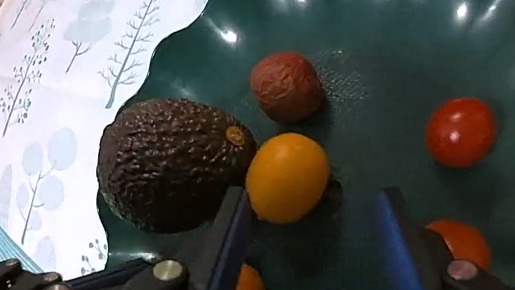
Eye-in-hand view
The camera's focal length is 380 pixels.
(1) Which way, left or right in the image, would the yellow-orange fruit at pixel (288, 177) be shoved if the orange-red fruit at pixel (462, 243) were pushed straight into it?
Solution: left
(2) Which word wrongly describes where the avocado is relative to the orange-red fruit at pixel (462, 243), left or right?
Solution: right
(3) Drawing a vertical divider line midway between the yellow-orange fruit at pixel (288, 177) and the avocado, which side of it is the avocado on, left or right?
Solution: left
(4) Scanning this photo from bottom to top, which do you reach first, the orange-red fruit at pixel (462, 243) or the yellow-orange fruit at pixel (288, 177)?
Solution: the orange-red fruit
